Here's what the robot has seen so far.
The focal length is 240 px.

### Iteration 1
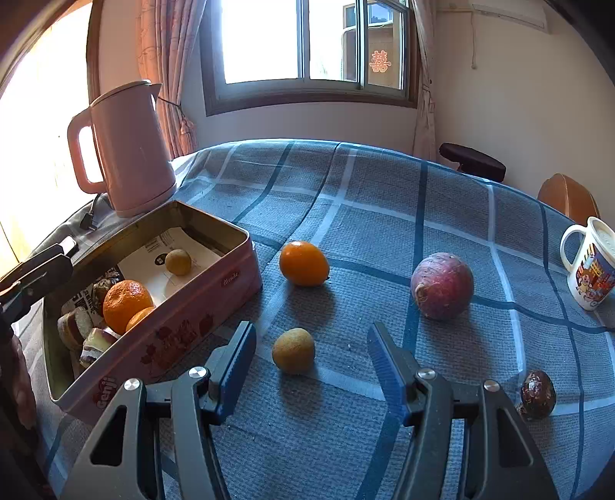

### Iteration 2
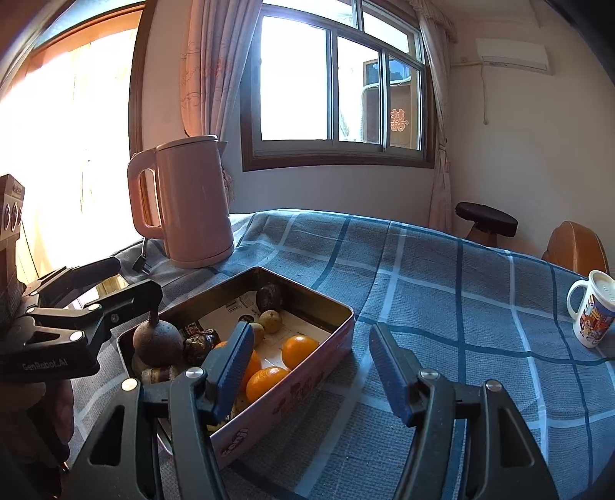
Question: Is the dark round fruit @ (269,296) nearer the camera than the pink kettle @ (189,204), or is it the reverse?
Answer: the dark round fruit

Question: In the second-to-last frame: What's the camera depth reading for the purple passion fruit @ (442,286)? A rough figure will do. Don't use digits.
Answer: fourteen centimetres

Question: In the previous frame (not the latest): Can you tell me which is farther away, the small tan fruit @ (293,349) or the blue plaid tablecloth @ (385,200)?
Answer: the blue plaid tablecloth

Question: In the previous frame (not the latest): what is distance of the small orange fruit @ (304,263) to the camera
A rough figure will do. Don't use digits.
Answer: eighteen centimetres

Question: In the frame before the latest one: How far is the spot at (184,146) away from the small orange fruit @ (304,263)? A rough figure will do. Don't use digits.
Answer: ninety-eight centimetres

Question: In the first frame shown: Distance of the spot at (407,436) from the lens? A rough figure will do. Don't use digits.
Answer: ten centimetres

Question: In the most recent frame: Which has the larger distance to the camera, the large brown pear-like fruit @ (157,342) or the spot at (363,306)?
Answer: the spot at (363,306)

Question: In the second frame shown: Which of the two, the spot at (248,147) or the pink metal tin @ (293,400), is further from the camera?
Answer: the spot at (248,147)

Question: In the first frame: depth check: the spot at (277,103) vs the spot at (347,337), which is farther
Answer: the spot at (277,103)

